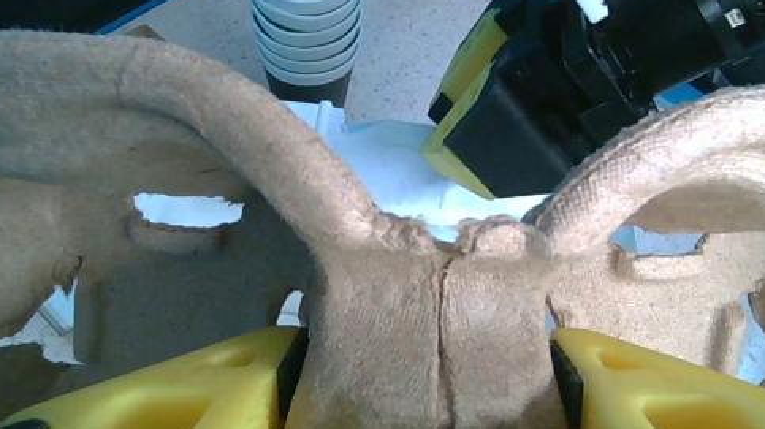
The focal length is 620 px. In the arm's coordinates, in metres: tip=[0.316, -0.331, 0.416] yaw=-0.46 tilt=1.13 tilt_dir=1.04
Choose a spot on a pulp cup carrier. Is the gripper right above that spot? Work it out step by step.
Pulp cup carrier: pixel (434, 293)
Where the gripper would land: (426, 358)
Gap right in the picture ≈ -0.004 m
Gap up in the picture ≈ -0.001 m
Picture right, in the arm's axes = (cos(yaw), sin(yaw)) = (cos(-0.46), sin(-0.46)) = (0.896, -0.444)
Picture up, in the arm's axes = (-sin(yaw), cos(yaw)) = (0.444, 0.896)
Move = gap right × picture right + gap up × picture up = -0.004 × (0.896, -0.444) + (-0.001) × (0.444, 0.896) = (-0.004, 0.001) m
Goal = tip + move = (0.316, -0.331) + (-0.004, 0.001) = (0.312, -0.330) m
Length of the move = √((-0.004)² + 0.001²) = 0.004 m
Lined up (within 0.02 m)? 0.004 < 0.02, so yes
